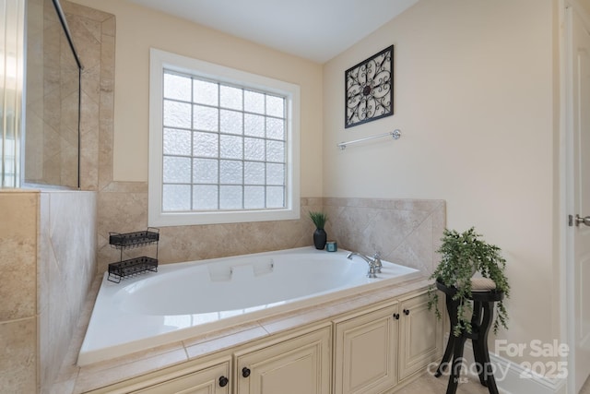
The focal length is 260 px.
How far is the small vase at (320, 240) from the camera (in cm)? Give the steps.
Opposite edges: (319, 228), (319, 250)
Real size ≈ 21.6 cm
Size in pixels = 250 - 228 = 22 px
Depth = focal length · real size / size in pixels = 260 · 21.6 / 22 = 255.3 cm
